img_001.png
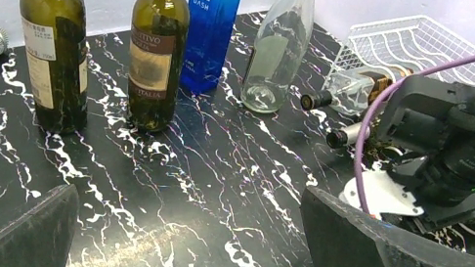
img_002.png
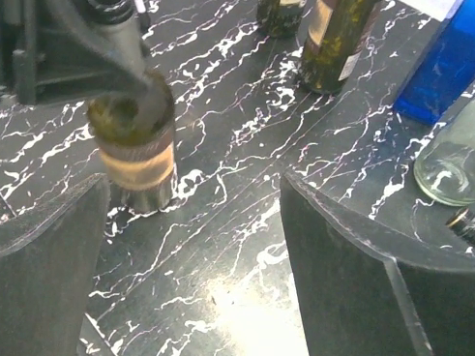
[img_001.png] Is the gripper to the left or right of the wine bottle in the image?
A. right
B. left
A

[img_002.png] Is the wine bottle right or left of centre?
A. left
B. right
B

